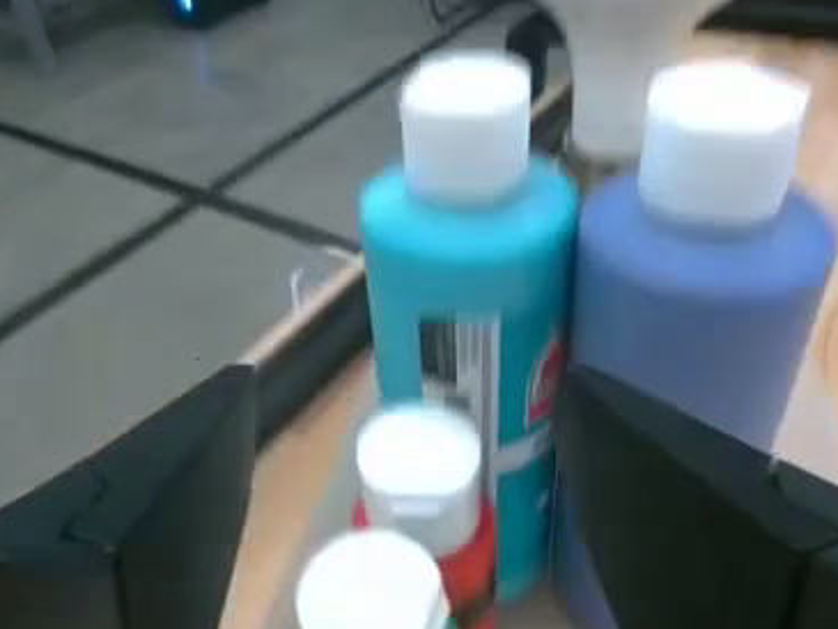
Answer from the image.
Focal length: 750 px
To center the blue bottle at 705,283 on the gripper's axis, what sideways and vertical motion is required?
Right 5.7 centimetres / up 0.4 centimetres.
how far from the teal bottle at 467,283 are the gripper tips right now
5.2 centimetres.
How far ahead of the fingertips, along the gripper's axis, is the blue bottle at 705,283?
3.5 centimetres.
